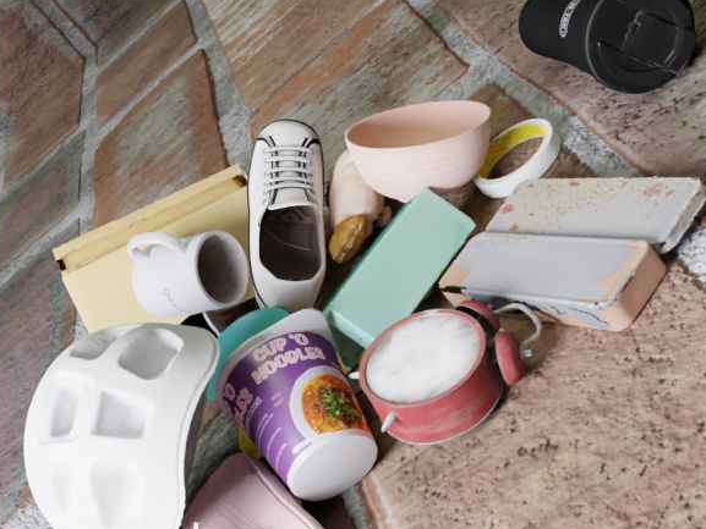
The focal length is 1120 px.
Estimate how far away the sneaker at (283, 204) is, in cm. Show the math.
Opposite edges: (285, 119), (289, 311)
Actual size across the line of sight ≈ 20.9 cm
Size in the image = √((289 − 285)² + (311 − 119)²) = 192 px
Depth = focal length × actual size / size in the image = 1120 × 20.9 / 192 = 121.9 cm
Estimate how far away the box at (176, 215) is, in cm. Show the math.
Opposite edges: (67, 292), (247, 209)
Actual size across the line of sight ≈ 23.6 cm
Size in the image = √((247 − 67)² + (292 − 209)²) = 198 px
Depth = focal length × actual size / size in the image = 1120 × 23.6 / 198 = 133.5 cm
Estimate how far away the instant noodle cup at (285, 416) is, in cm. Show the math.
Opposite edges: (256, 333), (346, 490)
Actual size across the line of sight ≈ 15.9 cm
Size in the image = √((346 − 256)² + (490 − 333)²) = 181 px
Depth = focal length × actual size / size in the image = 1120 × 15.9 / 181 = 98.4 cm
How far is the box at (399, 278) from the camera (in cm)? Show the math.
Opposite edges: (460, 210), (340, 359)
Actual size across the line of sight ≈ 18.4 cm
Size in the image = √((460 − 340)² + (359 − 210)²) = 191 px
Depth = focal length × actual size / size in the image = 1120 × 18.4 / 191 = 107.9 cm
